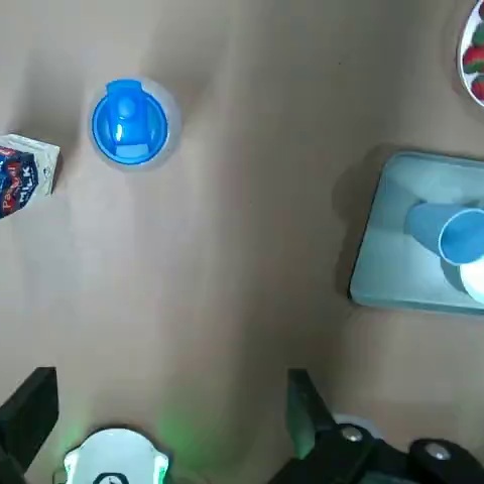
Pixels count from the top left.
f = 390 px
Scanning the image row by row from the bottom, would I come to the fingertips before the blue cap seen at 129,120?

Yes

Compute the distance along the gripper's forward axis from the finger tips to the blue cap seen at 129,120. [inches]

6.8 in

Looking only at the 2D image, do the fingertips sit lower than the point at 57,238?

Yes

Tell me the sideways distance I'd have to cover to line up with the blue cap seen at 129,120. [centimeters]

Left by 4.7 cm

